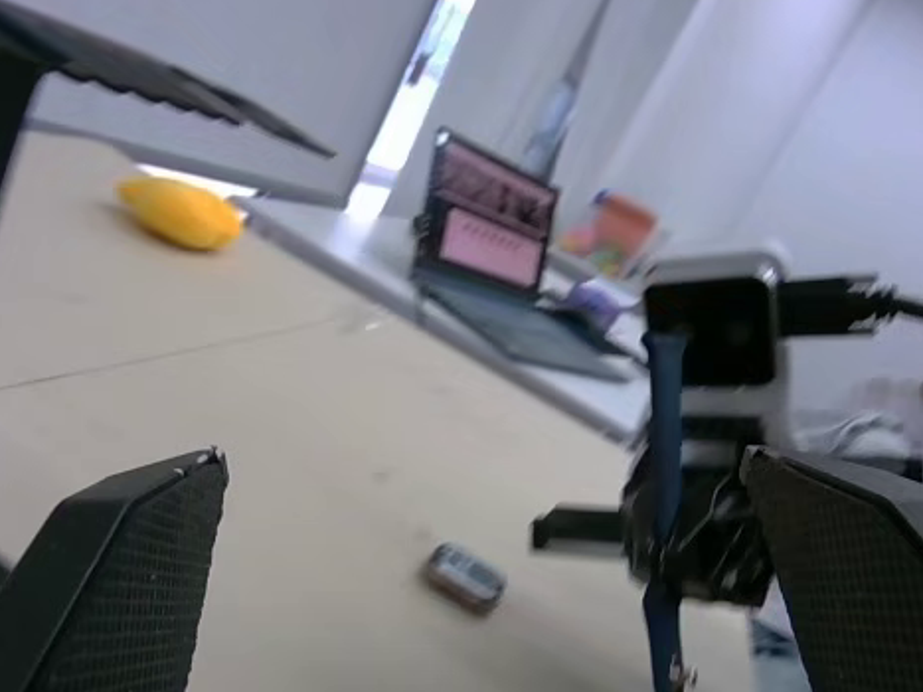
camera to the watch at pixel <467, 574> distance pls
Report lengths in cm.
36.5
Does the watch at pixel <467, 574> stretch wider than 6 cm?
No
